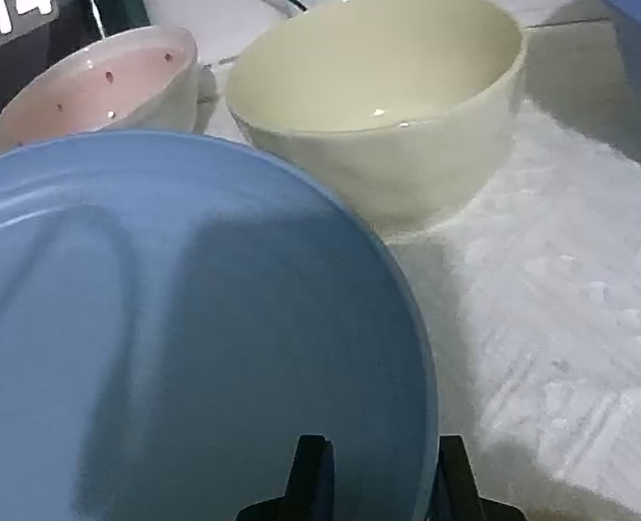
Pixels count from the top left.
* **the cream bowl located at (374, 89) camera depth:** 0.288 metres
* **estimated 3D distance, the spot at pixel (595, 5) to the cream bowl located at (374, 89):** 0.166 metres
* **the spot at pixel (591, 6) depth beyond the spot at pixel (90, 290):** 0.150 metres
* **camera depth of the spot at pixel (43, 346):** 0.170 metres
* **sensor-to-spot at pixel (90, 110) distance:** 0.352 metres
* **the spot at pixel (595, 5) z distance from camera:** 0.329 metres
